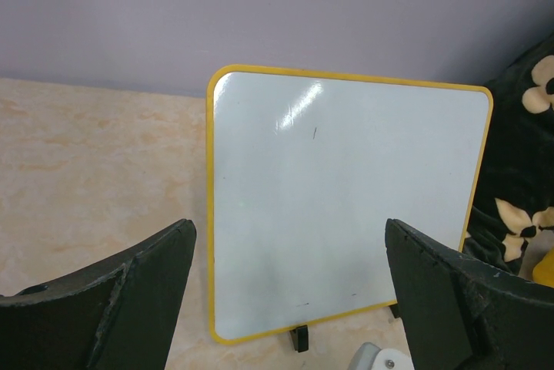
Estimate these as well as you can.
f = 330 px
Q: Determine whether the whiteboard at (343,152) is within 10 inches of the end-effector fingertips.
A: yep
